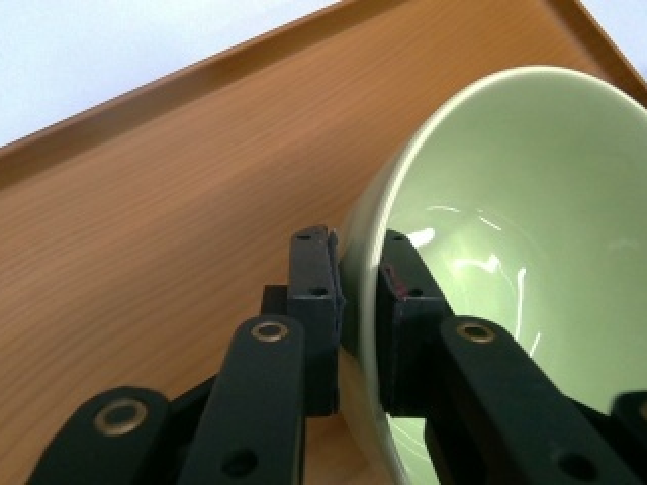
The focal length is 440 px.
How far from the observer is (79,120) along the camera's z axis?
0.478ft

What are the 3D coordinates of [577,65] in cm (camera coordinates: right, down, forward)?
(14.0, -9.8, 24.8)

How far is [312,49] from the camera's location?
19.6cm

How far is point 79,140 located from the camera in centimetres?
15.0

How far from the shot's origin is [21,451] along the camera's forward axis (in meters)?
0.124

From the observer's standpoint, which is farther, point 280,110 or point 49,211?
point 280,110

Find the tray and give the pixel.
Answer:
(79,265)

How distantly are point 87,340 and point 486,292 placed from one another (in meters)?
0.144

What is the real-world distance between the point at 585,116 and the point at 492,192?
49mm

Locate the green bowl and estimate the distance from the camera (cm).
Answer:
(544, 231), 16.2 cm

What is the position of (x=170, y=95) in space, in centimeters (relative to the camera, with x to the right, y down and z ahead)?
(-5.8, -5.6, 16.5)

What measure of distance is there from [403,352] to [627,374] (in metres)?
0.096

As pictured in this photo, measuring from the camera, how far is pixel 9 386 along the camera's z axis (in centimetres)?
12.7

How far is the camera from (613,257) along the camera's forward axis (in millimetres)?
142

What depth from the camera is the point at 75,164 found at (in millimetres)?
151

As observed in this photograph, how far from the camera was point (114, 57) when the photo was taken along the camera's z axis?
169 mm

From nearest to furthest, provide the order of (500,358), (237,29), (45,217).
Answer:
(500,358) → (45,217) → (237,29)

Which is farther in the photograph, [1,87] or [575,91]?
[1,87]

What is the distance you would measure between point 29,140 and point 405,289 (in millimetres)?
134
